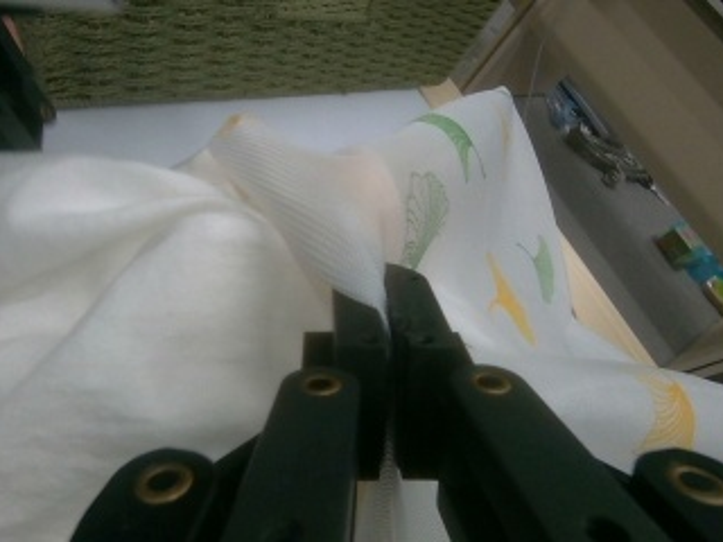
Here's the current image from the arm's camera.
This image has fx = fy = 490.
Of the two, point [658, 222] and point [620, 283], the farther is point [658, 222].
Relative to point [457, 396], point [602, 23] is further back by 5.0 ft.
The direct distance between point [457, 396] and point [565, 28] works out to 6.3 ft.
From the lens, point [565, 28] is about 5.5 ft away.
